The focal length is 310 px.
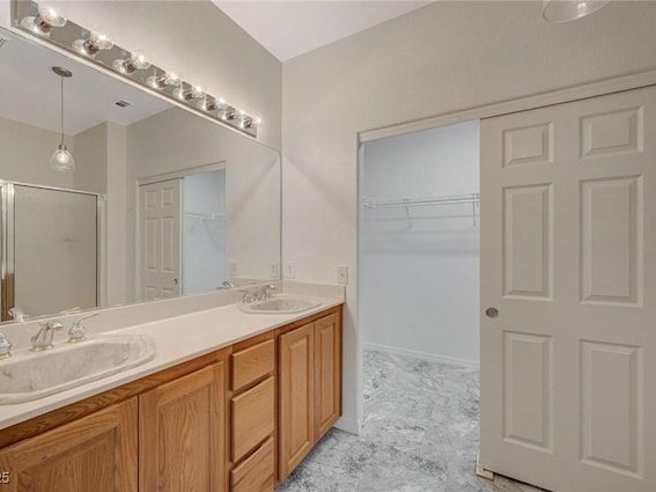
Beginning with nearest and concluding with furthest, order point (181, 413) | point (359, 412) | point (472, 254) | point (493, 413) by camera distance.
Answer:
point (181, 413), point (493, 413), point (359, 412), point (472, 254)

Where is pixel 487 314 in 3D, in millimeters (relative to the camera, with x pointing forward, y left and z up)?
(1739, -882, -380)

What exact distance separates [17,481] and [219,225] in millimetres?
1481

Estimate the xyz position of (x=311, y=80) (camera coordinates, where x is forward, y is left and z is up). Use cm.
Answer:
(228, 13, 124)

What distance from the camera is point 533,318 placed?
1.63 metres

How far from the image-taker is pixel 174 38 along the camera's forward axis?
5.27 feet

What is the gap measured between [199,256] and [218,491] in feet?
3.83

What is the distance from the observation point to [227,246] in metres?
2.03

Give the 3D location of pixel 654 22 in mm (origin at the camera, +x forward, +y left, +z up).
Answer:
(1391, -1411, 969)

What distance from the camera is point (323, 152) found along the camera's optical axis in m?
2.21

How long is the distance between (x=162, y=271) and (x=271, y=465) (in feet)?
3.65

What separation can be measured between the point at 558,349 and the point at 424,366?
1.80 m

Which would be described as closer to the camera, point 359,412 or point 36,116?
point 36,116

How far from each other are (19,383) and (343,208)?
1.76 m

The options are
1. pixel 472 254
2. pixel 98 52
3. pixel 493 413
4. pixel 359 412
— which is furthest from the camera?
pixel 472 254

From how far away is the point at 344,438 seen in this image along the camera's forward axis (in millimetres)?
2030

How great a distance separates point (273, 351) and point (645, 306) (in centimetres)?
169

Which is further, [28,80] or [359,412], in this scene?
[359,412]

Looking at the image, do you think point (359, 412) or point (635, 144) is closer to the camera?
point (635, 144)

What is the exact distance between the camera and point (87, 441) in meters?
0.80

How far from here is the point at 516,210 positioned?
1.67 m

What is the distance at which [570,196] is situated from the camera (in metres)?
1.54

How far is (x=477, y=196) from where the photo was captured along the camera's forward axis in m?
2.99
